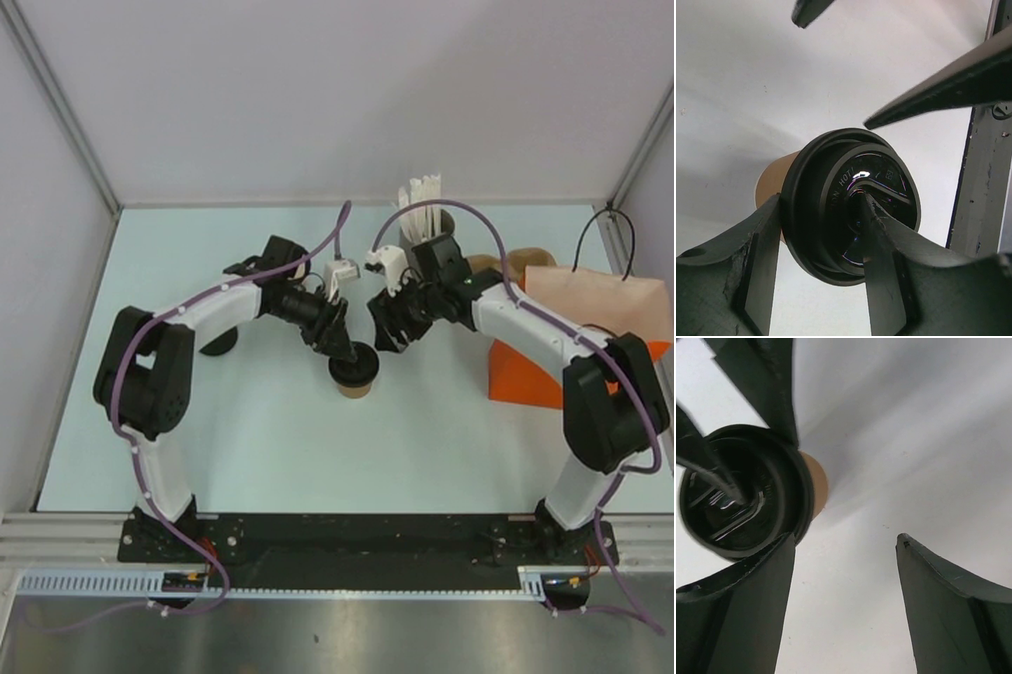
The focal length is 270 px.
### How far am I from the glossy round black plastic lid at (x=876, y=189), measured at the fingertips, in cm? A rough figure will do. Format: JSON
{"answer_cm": 3}

